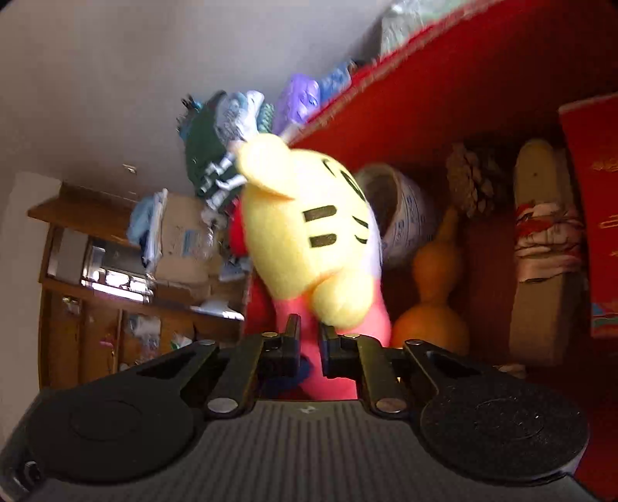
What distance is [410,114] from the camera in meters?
0.162

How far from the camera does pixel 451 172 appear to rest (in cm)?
18.2

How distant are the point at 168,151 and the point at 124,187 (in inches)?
34.10

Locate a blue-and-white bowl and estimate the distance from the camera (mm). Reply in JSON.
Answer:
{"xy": [406, 220], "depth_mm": 211}

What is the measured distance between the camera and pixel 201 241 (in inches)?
46.18

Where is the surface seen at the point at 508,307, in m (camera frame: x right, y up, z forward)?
(0.139, -0.040, 0.165)

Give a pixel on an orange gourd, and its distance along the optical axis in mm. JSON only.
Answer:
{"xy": [437, 294], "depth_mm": 196}

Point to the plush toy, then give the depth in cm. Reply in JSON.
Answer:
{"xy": [309, 232], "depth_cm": 15.5}

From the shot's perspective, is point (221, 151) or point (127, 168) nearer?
point (221, 151)

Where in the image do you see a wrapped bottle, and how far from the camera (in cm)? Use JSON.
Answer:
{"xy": [541, 232], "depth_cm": 12.8}

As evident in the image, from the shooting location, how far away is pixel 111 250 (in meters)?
2.771

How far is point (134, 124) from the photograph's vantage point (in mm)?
927

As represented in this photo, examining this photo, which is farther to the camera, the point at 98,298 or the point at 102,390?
the point at 98,298

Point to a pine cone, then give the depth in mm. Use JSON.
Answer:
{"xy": [471, 182], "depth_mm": 172}

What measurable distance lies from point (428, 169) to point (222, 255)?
2.351ft

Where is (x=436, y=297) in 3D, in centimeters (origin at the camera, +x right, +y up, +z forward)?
(9.3, -3.4, 19.5)

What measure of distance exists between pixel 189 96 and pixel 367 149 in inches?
31.90

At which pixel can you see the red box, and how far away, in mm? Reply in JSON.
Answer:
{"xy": [444, 77], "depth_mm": 126}

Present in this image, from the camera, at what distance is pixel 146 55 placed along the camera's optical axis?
1.859 feet

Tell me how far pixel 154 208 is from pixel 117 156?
471mm

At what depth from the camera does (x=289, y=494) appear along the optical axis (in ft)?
0.112

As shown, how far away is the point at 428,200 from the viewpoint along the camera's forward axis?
222 mm

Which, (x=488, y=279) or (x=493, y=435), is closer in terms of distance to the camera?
(x=493, y=435)
